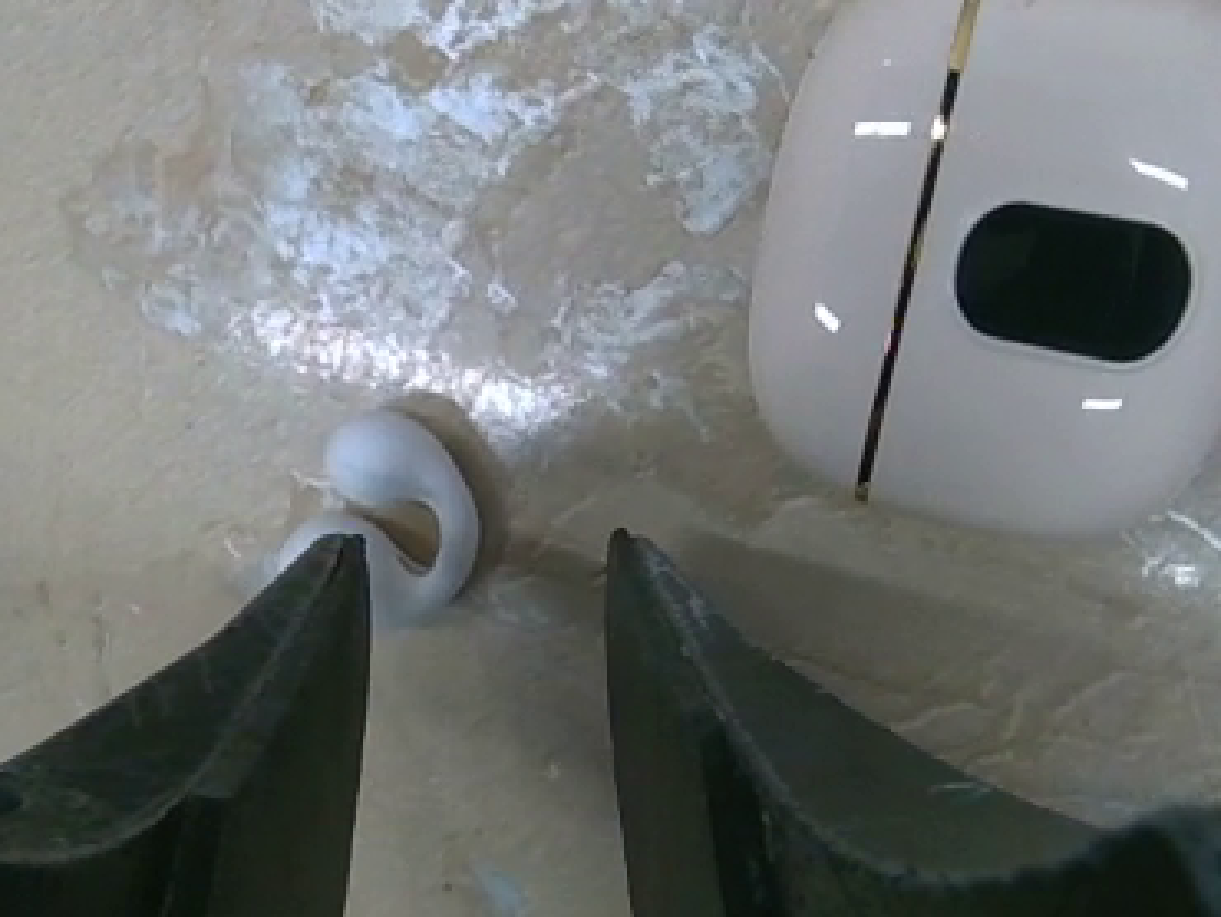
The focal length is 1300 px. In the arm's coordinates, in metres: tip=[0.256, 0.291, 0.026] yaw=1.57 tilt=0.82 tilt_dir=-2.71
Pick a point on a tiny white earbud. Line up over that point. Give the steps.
Tiny white earbud: at (404, 496)
Spot straight below the gripper: (532, 536)
Offset right in the image ≈ -0.017 m
Offset up in the image ≈ 0.004 m
Image right, in the arm's axes = (cos(yaw), sin(yaw)) = (cos(1.57), sin(1.57)) = (0.001, 1.000)
Image up, in the arm's axes = (-sin(yaw), cos(yaw)) = (-1.000, 0.001)
Move = offset right · image right + offset up · image up = -0.017 · (0.001, 1.000) + 0.004 · (-1.000, 0.001) = (-0.004, -0.017) m
Goal = tip + move = (0.256, 0.291) + (-0.004, -0.017) = (0.252, 0.274) m
Length of the move = √((-0.004)² + (-0.017)²) = 0.017 m
Already lined up (within 0.02 m)? 0.017 < 0.02, so yes
